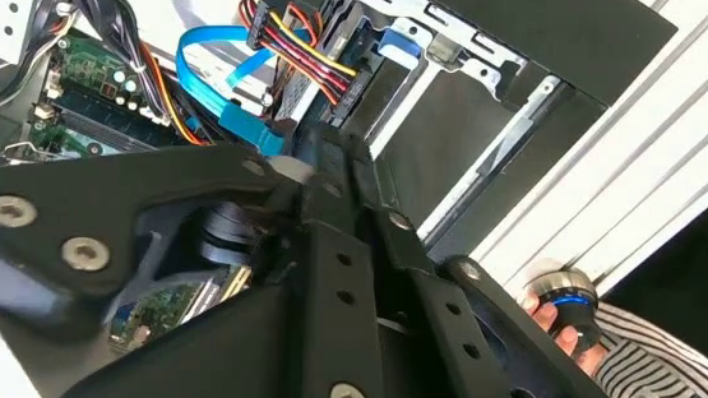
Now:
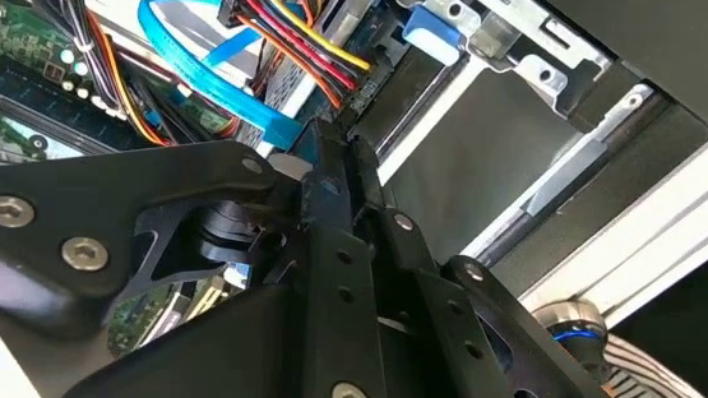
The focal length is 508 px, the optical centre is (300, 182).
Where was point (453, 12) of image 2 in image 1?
[412, 32]
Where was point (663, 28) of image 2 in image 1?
[556, 36]
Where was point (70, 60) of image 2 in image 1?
[122, 80]
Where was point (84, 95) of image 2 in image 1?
[134, 107]
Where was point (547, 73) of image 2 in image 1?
[485, 71]
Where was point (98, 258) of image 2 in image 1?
on the gripper
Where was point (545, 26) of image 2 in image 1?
[475, 39]
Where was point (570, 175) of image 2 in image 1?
[509, 145]
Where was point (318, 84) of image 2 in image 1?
[320, 88]
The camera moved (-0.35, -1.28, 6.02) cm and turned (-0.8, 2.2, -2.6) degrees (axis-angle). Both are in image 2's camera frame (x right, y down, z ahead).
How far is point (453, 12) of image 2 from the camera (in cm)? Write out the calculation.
In image 1: (412, 32)
Lens distortion: small
Without the rotation = (412, 32) rotated by (0.8, -2.2, 2.6) degrees = (399, 30)
Shift in x = 399 − 453 = -54 px
Pixels from centre = 399 − 300 = 99 px
Depth = (focal length × move right − pixels from centre × move ahead) / shift = (508 × (-0.35) − 99 × 6.02) / (-54) = (-177.8 − 595.98) / (-54) = -773.78 / (-54) = 14.3 cm
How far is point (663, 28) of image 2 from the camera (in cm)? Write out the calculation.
In image 1: (556, 36)
Lens distortion: small
Without the rotation = (556, 36) rotated by (0.8, -2.2, 2.6) degrees = (539, 42)
Shift in x = 539 − 663 = -124 px
Pixels from centre = 539 − 300 = 239 px
Depth = (focal length × move right − pixels from centre × move ahead) / shift = (508 × (-0.35) − 239 × 6.02) / (-124) = (-177.8 − 1438.78) / (-124) = -1616.58 / (-124) = 13.0 cm
